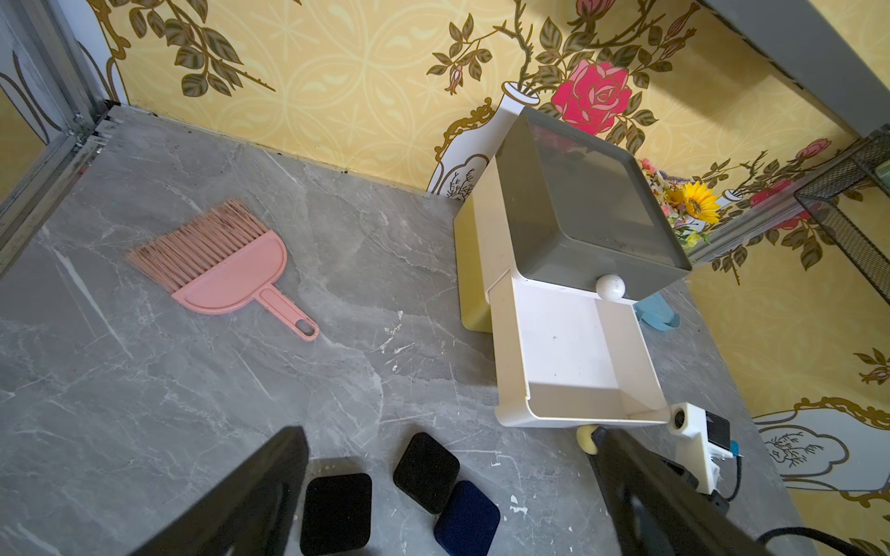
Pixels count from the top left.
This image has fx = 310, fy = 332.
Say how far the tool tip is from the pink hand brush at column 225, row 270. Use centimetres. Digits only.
36.1

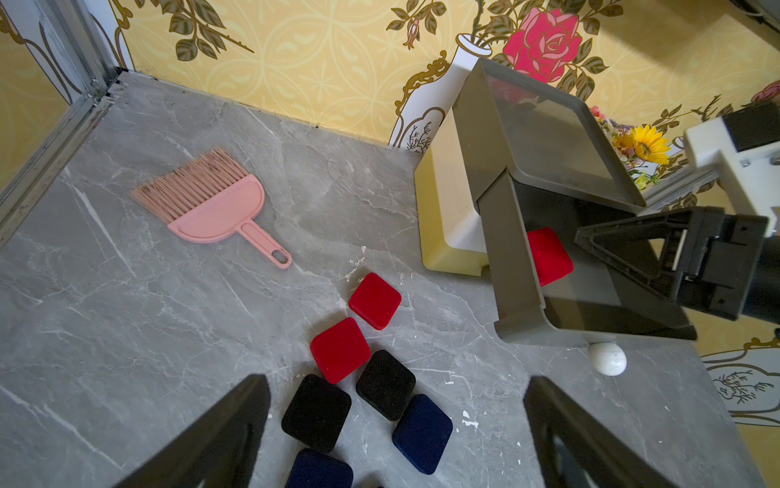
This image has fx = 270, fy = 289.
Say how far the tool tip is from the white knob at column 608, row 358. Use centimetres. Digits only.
24.9

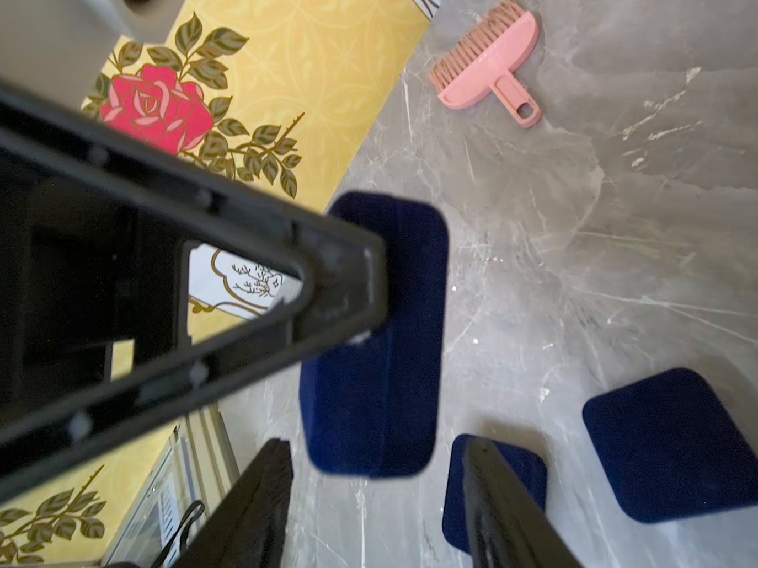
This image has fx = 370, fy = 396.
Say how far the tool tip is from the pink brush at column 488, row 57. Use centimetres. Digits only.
42.7

